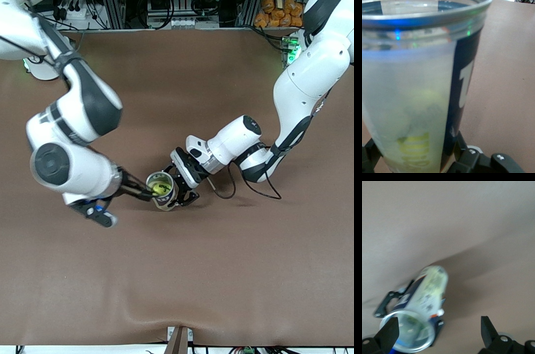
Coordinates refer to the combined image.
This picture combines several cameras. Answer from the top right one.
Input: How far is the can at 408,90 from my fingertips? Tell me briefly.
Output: roughly 11.9 centimeters
